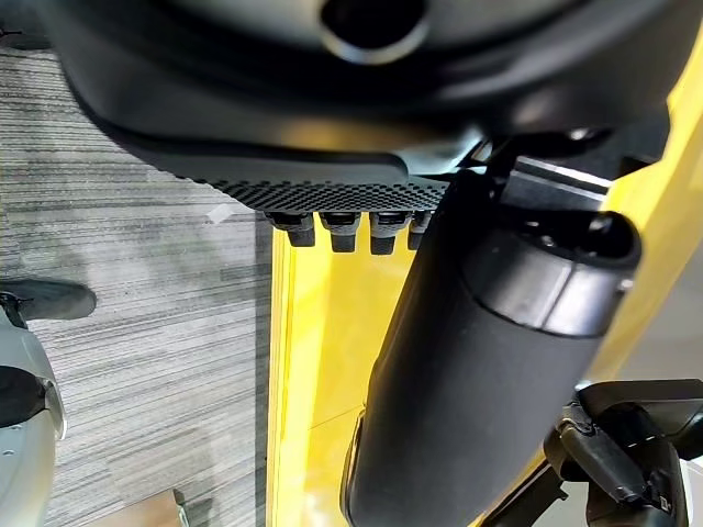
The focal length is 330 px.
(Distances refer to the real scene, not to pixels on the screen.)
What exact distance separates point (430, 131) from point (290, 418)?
72.7 cm

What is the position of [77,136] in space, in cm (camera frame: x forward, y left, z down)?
(47.4, 41.1, -19.7)

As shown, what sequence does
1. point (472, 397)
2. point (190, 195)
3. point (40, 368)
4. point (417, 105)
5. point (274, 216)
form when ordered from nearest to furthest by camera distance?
point (417, 105) < point (472, 397) < point (274, 216) < point (40, 368) < point (190, 195)

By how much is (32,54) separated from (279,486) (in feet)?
2.87

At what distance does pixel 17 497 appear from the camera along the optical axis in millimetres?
229

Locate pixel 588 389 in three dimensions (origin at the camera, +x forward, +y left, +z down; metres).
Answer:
(0.336, -0.223, 0.115)

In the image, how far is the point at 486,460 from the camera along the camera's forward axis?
0.258ft

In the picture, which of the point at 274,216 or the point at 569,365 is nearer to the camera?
the point at 569,365

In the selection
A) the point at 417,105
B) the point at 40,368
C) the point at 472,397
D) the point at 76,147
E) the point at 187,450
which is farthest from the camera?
the point at 187,450

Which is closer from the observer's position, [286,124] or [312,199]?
[286,124]

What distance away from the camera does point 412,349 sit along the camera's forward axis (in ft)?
0.25

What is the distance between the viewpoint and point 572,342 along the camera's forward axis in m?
0.07

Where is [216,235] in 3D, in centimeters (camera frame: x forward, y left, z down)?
(63.4, 28.4, -7.6)

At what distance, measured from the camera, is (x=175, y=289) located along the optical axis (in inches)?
24.87

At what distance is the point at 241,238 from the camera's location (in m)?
0.66

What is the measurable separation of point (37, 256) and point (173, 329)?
0.781 feet

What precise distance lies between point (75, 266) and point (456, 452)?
0.67m

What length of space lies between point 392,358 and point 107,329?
697mm

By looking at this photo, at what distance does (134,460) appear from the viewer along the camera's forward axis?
0.72 m

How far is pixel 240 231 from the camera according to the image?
65.4 cm

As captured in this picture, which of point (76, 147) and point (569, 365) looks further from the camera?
point (76, 147)

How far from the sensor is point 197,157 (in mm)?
60

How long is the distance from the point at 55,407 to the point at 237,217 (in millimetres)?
407
